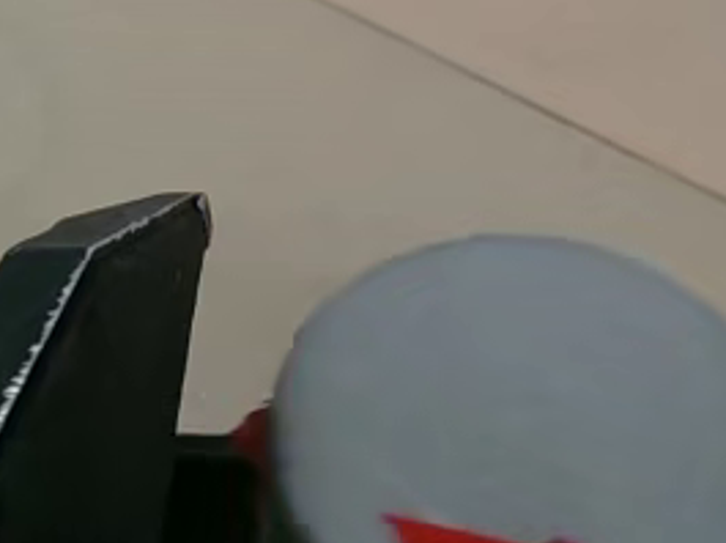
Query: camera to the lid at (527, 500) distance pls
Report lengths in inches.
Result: About 3.6 in from the camera.
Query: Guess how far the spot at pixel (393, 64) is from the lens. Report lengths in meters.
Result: I'd estimate 0.382 m.
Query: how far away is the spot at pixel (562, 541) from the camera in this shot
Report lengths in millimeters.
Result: Roughly 89 mm from the viewpoint.
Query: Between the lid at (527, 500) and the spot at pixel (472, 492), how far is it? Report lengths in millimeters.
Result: 5 mm or so.
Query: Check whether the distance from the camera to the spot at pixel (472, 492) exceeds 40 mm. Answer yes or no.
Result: Yes.
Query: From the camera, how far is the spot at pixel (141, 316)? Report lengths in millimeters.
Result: The camera is 88 mm from the spot at pixel (141, 316).
